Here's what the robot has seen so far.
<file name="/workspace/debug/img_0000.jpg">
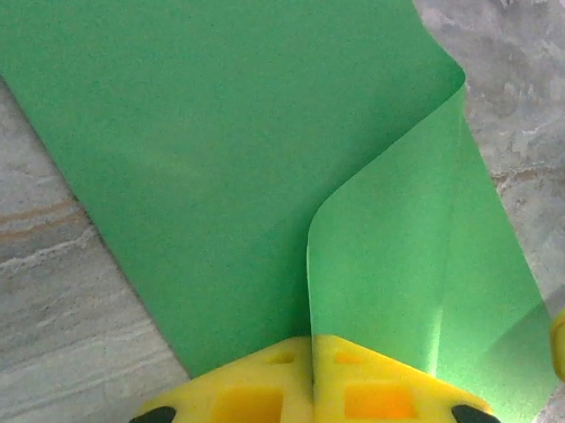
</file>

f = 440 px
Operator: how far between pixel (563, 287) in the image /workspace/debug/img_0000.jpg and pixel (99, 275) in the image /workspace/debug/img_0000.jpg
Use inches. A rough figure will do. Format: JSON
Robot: {"result_in": 6}
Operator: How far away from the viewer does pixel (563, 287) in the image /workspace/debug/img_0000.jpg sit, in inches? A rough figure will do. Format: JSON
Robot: {"result_in": 6}
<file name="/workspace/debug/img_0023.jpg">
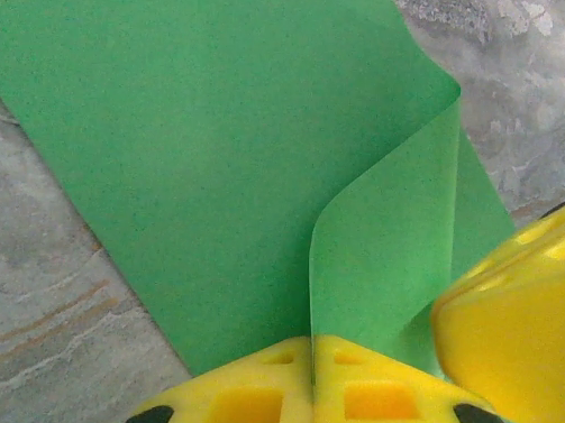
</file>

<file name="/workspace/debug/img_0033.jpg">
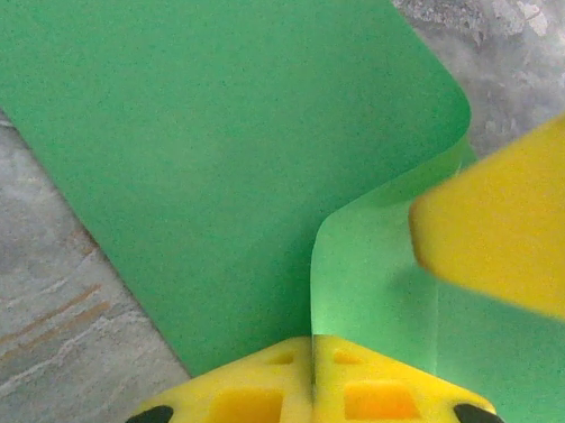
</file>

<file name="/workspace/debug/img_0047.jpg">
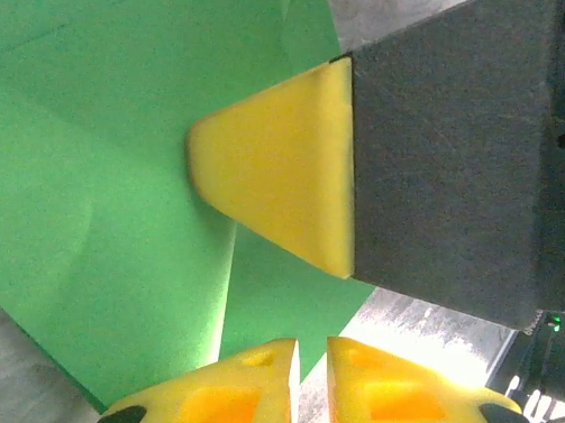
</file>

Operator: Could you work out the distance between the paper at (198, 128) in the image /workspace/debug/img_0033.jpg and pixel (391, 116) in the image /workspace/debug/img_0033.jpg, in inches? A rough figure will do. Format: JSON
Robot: {"result_in": 2}
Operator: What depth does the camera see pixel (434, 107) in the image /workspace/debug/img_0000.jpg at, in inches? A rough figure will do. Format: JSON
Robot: {"result_in": 5}
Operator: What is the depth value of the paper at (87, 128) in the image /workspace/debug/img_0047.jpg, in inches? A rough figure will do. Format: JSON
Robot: {"result_in": 3}
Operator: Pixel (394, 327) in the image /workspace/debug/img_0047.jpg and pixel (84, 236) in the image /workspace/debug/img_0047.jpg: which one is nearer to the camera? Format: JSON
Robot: {"result": "pixel (84, 236) in the image /workspace/debug/img_0047.jpg"}
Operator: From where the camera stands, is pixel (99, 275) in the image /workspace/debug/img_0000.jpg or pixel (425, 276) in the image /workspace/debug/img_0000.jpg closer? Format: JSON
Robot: {"result": "pixel (99, 275) in the image /workspace/debug/img_0000.jpg"}
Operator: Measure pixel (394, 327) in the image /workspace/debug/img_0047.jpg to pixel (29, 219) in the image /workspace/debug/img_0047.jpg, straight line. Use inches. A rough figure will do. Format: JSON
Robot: {"result_in": 5}
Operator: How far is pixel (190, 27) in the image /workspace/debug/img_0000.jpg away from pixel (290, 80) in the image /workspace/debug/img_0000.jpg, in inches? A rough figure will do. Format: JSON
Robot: {"result_in": 1}
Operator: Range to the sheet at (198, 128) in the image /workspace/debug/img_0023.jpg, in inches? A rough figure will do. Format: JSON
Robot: {"result_in": 4}
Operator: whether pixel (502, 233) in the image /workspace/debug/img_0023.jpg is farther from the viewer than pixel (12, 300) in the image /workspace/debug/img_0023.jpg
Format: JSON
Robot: {"result": true}
